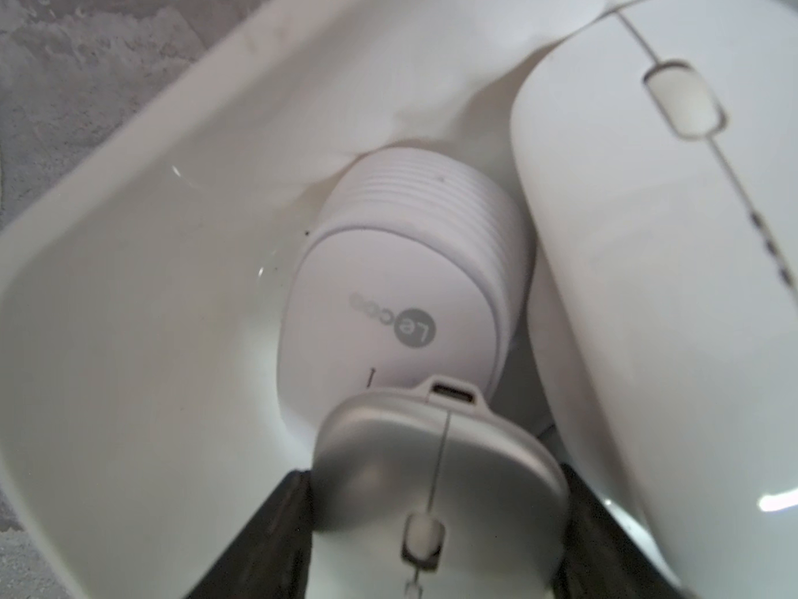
camera view, up or down, to get the fingers pointed at the white mouse at (767, 249)
Format: JSON
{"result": "up"}
Is the white mouse at (767, 249) positioned to the left or right of the gripper in this frame? Format: JSON
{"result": "right"}
the depth at the white mouse at (767, 249) in mm? Format: JSON
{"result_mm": 59}
